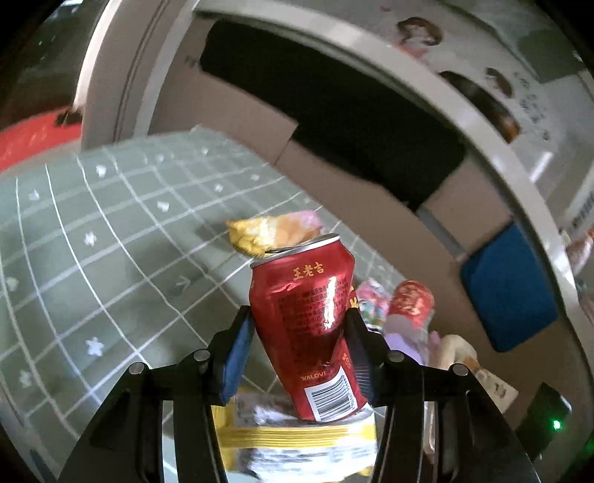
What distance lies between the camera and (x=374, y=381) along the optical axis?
66mm

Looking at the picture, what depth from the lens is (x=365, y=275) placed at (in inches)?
14.35

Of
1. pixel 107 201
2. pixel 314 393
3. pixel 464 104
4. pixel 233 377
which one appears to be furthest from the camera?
pixel 464 104

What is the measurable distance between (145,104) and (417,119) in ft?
2.376

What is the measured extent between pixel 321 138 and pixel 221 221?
25.8 cm

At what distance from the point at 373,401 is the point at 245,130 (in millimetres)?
523

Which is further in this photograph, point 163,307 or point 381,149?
point 381,149

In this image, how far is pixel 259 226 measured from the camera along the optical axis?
0.237 metres

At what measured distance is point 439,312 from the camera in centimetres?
44.5

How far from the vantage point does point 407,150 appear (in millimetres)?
334

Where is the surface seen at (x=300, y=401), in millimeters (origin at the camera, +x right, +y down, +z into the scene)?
(2, 76, 100)

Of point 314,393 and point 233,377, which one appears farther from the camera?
point 314,393

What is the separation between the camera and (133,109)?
45.1 cm

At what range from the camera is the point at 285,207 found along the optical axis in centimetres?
36.5

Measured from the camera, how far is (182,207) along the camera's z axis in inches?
9.39

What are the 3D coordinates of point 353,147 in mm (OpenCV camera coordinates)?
(100, -187, 372)

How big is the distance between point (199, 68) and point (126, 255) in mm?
550
